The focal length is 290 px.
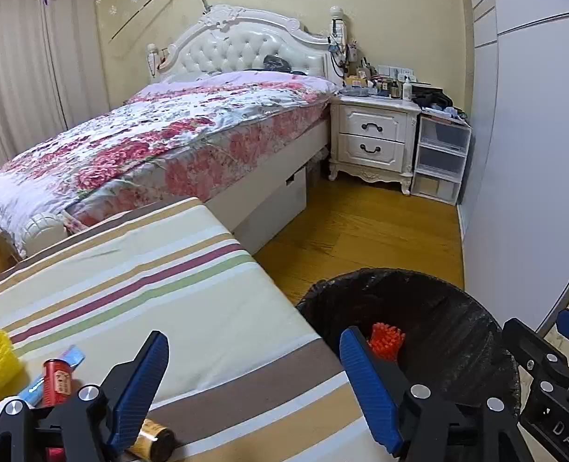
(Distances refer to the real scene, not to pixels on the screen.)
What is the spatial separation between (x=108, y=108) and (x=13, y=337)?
3.21 m

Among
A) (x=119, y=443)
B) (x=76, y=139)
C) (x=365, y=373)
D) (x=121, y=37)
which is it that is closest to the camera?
(x=119, y=443)

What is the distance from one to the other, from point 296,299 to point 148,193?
0.66 m

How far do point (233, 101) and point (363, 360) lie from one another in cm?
122.7

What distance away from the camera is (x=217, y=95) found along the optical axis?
1371mm

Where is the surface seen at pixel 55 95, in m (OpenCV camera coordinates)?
(-2.125, -1.408, 1.854)

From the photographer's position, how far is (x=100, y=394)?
2.33 inches

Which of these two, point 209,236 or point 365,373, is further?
point 209,236

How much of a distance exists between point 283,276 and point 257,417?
1.02 meters

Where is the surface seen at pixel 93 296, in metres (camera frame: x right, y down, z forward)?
(-0.176, 0.057, 0.216)

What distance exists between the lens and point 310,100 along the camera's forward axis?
4.286 ft

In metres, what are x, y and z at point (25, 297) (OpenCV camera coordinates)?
(-0.285, 0.066, 0.213)

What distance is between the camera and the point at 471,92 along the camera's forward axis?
1.41m

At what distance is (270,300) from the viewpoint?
0.21 meters

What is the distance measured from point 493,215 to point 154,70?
293.0cm

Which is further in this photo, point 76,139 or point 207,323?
point 76,139

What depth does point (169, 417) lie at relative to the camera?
13.3 centimetres

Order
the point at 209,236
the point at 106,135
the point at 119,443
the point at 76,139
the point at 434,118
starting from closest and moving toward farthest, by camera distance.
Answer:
1. the point at 119,443
2. the point at 209,236
3. the point at 106,135
4. the point at 76,139
5. the point at 434,118

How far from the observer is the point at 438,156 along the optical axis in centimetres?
150.2

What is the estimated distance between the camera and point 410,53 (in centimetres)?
153.6

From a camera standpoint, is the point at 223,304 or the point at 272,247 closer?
the point at 223,304

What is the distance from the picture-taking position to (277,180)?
1232mm

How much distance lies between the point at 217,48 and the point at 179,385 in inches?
97.39
